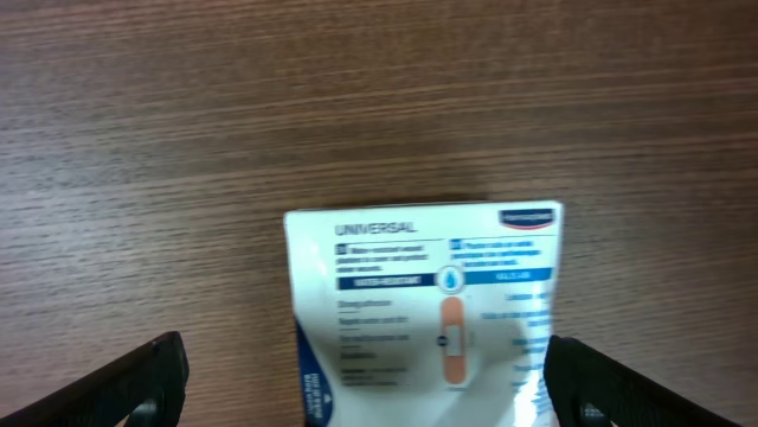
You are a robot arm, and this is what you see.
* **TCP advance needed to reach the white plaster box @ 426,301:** 1.6 centimetres
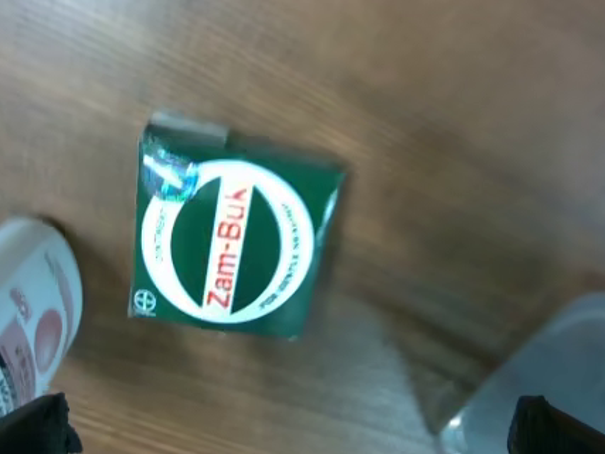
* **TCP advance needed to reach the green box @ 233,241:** 6.7 centimetres
